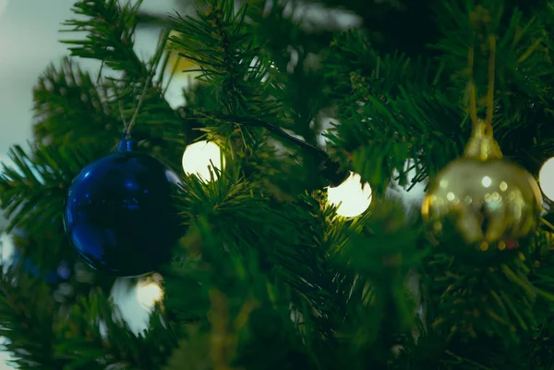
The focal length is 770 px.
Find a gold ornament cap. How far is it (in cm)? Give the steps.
Pixel: (482, 143)
Edge pixels: (477, 120), (486, 160)
Size in the image = sqrt((486 - 477)**2 + (160 - 120)**2) = 41 px
Physical size ~ 1.9 cm
Depth = focal length * physical size / size in the image = 770 * 1.9 / 41 = 35.7 cm
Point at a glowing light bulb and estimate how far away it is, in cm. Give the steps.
Pixel: (350, 196)
Edge pixels: (332, 204), (370, 187)
Size in the image = sqrt((370 - 332)**2 + (204 - 187)**2) = 42 px
Physical size ~ 2.3 cm
Depth = focal length * physical size / size in the image = 770 * 2.3 / 42 = 42.2 cm
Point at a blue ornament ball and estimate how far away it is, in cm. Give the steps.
Pixel: (123, 212)
Edge pixels: (119, 275), (128, 140)
Size in the image = sqrt((128 - 119)**2 + (275 - 140)**2) = 135 px
Physical size ~ 7.4 cm
Depth = focal length * physical size / size in the image = 770 * 7.4 / 135 = 42.2 cm
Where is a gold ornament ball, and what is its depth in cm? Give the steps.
Pixel: (482, 199)
Edge pixels: (424, 199), (541, 198)
Size in the image = sqrt((541 - 424)**2 + (199 - 198)**2) = 117 px
Physical size ~ 5.3 cm
Depth = focal length * physical size / size in the image = 770 * 5.3 / 117 = 34.9 cm
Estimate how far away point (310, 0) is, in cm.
57.6
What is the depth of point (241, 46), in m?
0.428
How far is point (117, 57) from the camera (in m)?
0.449
